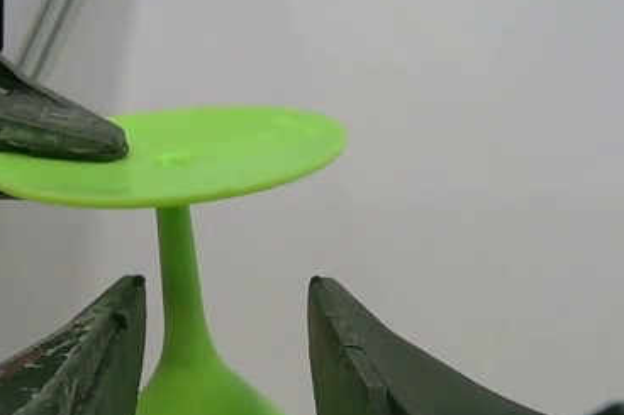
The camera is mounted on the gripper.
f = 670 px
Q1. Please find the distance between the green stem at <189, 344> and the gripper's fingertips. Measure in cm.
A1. 1.6 centimeters.

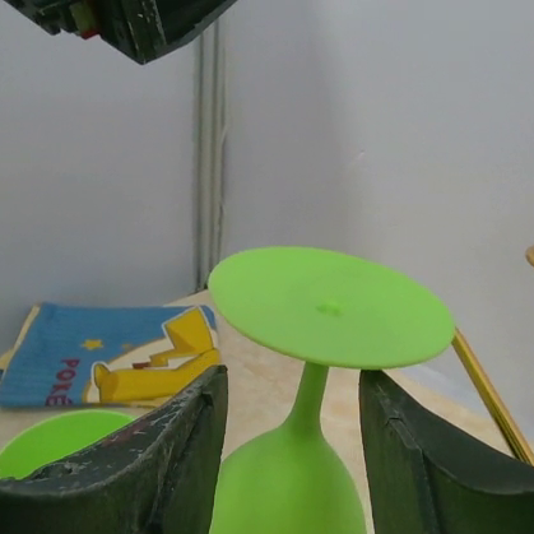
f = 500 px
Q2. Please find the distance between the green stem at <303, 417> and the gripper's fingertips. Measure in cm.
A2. 2.5 centimeters.

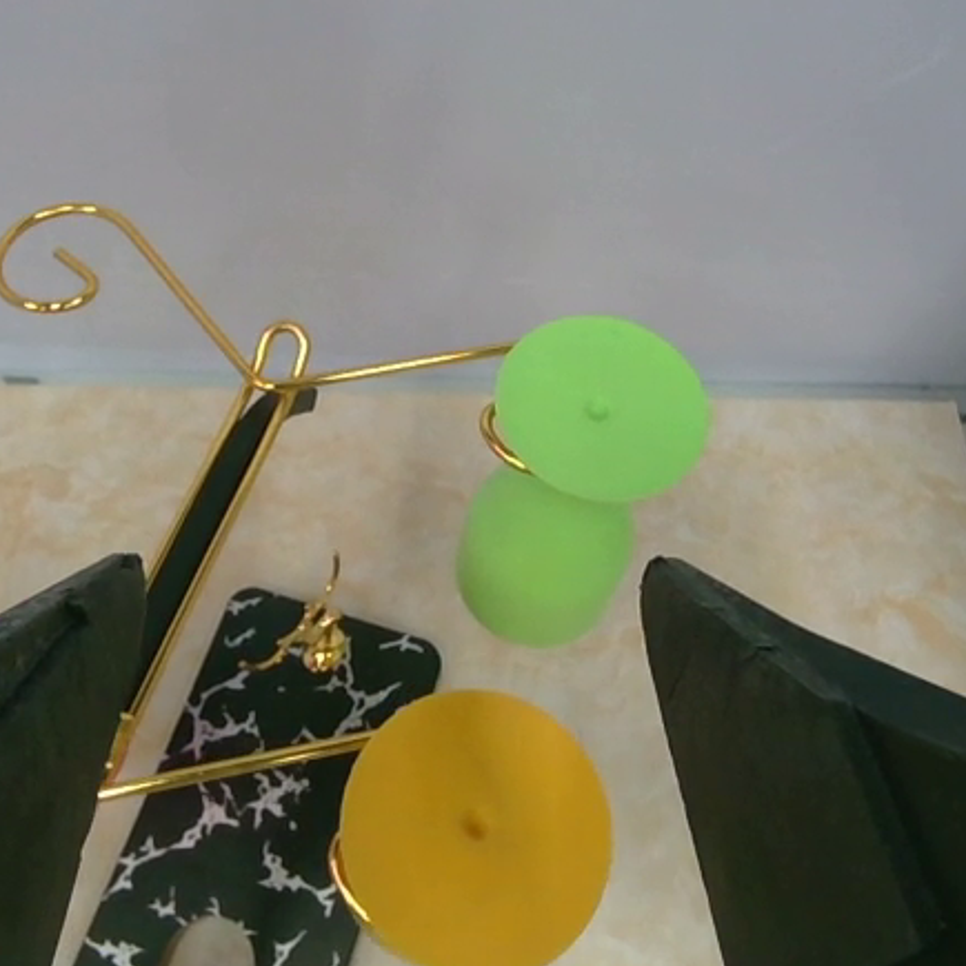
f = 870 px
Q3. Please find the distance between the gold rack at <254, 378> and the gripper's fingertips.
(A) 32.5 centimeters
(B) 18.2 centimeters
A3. B

